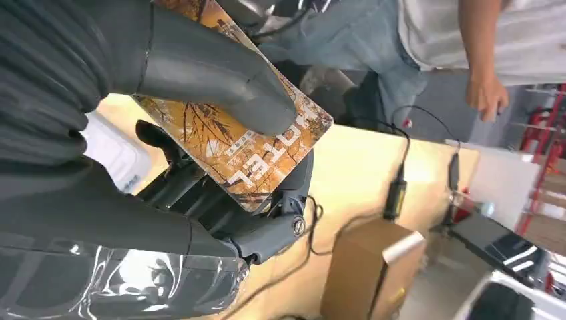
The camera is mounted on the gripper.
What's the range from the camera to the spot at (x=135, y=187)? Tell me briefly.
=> Depth: 12.0 in.
